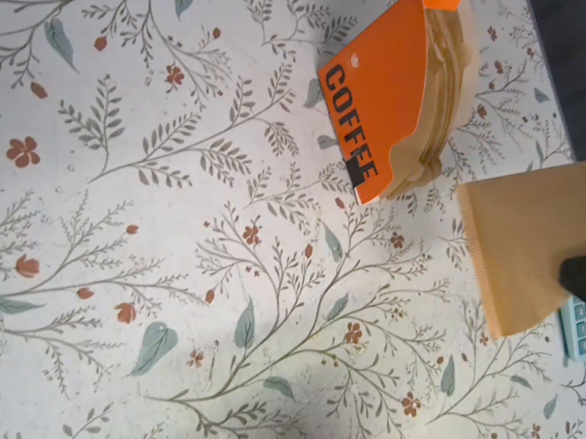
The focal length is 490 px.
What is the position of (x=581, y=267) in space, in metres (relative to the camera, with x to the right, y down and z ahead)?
(0.165, 0.026, 0.273)

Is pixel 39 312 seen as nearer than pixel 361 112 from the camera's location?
Yes

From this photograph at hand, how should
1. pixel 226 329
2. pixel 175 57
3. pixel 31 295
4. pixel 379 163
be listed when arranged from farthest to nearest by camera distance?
pixel 379 163
pixel 175 57
pixel 226 329
pixel 31 295

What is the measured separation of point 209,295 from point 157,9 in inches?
7.37

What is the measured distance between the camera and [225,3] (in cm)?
38.3

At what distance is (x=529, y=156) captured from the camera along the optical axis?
56.0 cm

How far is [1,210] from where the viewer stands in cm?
27.4

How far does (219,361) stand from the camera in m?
0.314

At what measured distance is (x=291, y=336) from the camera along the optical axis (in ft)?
1.134

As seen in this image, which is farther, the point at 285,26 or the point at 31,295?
the point at 285,26

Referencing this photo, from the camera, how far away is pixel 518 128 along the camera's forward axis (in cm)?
56.1

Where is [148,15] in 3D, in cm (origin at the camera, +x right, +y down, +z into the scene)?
(-9.7, -12.9, 34.8)

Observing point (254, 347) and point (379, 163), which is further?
point (379, 163)

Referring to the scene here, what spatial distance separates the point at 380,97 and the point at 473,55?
0.254 ft

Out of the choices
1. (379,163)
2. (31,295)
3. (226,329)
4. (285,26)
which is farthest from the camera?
(285,26)

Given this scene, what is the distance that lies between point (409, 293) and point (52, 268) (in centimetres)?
27.0

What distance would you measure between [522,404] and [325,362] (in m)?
0.231

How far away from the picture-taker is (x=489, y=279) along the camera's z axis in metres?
0.319

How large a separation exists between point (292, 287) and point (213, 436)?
0.351 feet

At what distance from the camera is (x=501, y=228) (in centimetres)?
31.4

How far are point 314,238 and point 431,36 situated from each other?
155 millimetres

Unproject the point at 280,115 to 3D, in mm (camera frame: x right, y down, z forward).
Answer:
(-8, -74, 386)

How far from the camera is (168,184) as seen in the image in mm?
326
